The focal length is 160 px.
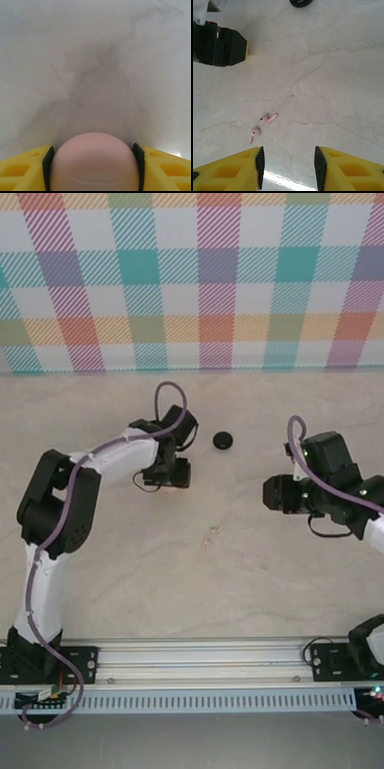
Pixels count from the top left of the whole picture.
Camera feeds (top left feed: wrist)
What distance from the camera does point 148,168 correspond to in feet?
0.215

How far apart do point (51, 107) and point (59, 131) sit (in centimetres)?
1.5

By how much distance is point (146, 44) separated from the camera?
0.277 ft

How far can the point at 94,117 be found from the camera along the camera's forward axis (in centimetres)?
9.1

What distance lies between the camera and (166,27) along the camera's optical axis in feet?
0.272

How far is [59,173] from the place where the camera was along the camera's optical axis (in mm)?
71

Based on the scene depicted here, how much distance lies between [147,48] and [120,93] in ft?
0.093

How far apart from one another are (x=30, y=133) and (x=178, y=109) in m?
0.089

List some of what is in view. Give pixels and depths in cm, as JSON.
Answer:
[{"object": "charging case", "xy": [95, 163], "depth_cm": 7.0}]

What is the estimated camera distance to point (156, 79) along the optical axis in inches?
3.47

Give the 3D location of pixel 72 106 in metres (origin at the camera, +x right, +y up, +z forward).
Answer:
(-0.013, -0.006, 0.090)

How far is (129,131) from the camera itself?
9.4cm

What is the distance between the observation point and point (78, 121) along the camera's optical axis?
0.092 metres

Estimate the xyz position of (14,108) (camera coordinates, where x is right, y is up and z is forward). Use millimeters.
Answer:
(-46, -8, 89)

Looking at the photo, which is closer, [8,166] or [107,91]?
[8,166]

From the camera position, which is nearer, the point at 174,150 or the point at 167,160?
the point at 167,160

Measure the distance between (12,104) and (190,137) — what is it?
0.354 feet
